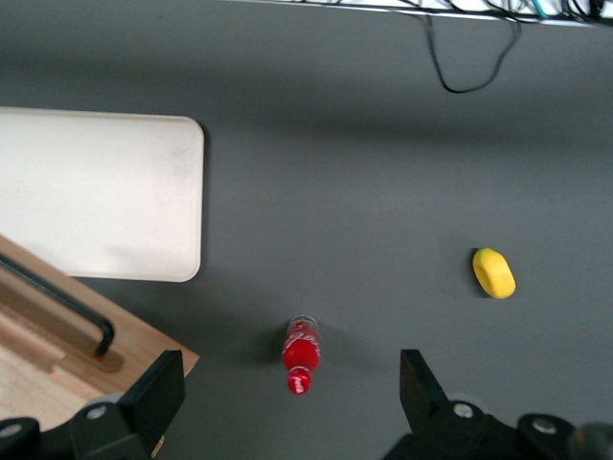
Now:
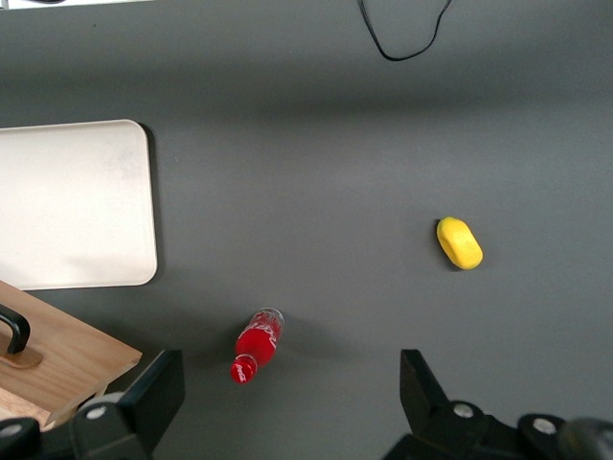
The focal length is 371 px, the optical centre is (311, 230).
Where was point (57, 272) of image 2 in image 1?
[97, 261]
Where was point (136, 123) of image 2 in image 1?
[194, 121]
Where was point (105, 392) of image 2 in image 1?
hidden
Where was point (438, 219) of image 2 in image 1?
[475, 249]
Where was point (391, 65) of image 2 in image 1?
[449, 96]
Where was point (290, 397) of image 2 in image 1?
[316, 401]
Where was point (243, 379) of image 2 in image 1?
[300, 391]
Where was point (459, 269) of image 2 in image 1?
[491, 298]
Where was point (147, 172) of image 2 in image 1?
[200, 171]
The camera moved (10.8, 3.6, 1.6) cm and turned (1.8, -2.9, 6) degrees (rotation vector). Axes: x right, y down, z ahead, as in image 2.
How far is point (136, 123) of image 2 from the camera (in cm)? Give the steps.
Match in image 1: (194, 121)
Lens distortion: small
Without the rotation = (194, 121) rotated by (-1.8, 2.9, -6) degrees = (205, 147)
Shift in x = 205 − 136 = 69 px
Pixels from centre = 205 − 311 = -106 px
Depth = (focal length × move right − pixels from centre × move ahead) / shift = (371 × 10.8 − (-106) × 1.6) / 69 = (4006.8 − (-169.6)) / 69 = 4176.4 / 69 = 60.5 cm
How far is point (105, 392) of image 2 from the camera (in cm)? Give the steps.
Match in image 1: hidden, so can't triangulate
Depth ≈ 62.4 cm
